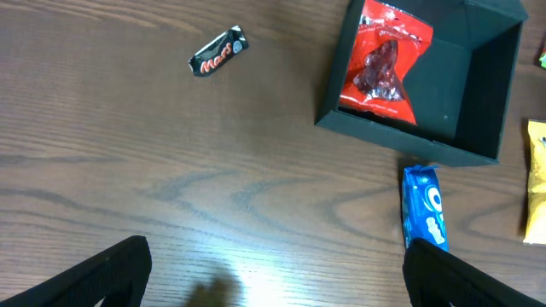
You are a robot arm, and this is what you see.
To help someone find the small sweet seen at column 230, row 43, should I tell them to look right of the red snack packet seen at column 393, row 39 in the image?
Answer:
No
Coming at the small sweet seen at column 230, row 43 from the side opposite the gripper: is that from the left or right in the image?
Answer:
Left
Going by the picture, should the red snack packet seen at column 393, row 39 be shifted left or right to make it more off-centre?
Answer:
Right
